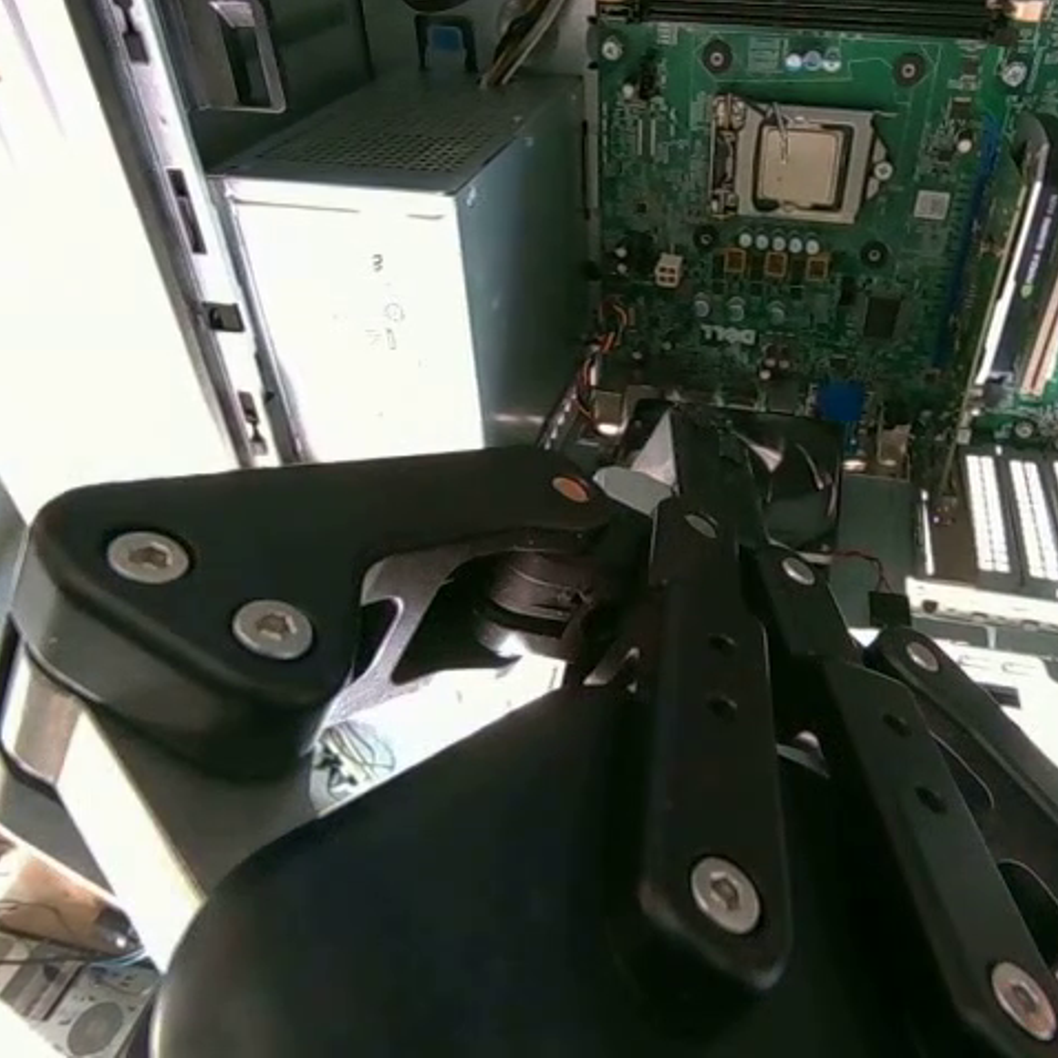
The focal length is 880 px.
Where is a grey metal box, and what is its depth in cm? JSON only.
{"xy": [412, 237], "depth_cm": 27.3}
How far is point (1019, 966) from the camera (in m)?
0.068
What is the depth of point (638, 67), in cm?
35.8
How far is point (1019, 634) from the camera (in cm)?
33.5
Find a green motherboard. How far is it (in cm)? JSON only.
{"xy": [820, 204], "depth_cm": 37.2}
